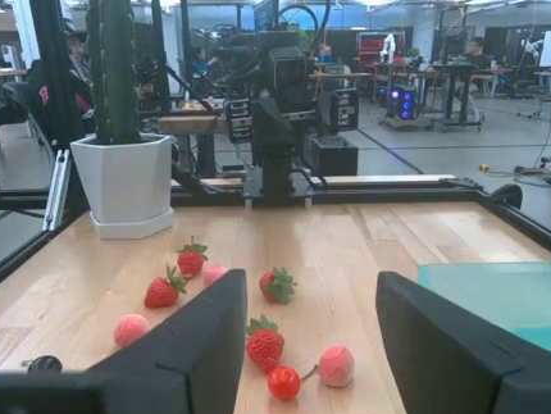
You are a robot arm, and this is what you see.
If your eyes travel down the frame, which of the small red round fruit near column 283, row 377 or the small red strawberry near column 162, row 294 is the final one they meet? The small red round fruit.
After a left-right flip of the image, is the small red strawberry near column 162, row 294 to the left or right of the small red round fruit near column 283, row 377? Right.
Seen from the camera, does reaching the small red strawberry near column 162, row 294 from its right put the hand between the small red round fruit near column 283, row 377 and the small red strawberry near column 162, row 294? Yes.
